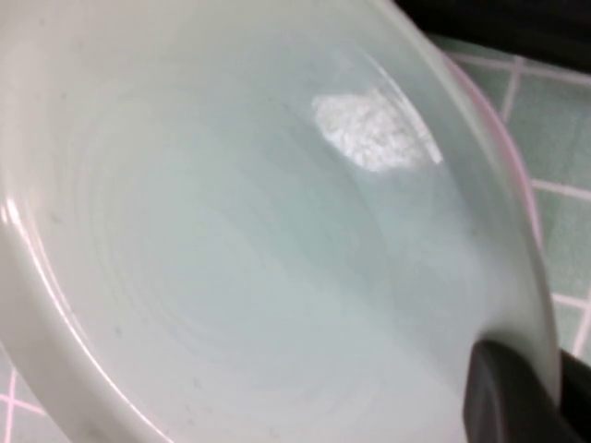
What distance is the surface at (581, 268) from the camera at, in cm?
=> The depth of the surface at (581, 268) is 23 centimetres.
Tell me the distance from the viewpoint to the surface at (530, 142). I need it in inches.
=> The surface at (530, 142) has a depth from the camera of 9 inches.
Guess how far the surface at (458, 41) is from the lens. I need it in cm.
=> In camera coordinates, the surface at (458, 41) has a depth of 23 centimetres.
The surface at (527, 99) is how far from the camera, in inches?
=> The estimated depth of the surface at (527, 99) from the camera is 9 inches.
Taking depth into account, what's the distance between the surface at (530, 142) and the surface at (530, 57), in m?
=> The surface at (530, 142) and the surface at (530, 57) sit about 0.03 metres from each other.
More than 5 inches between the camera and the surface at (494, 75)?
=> Yes.
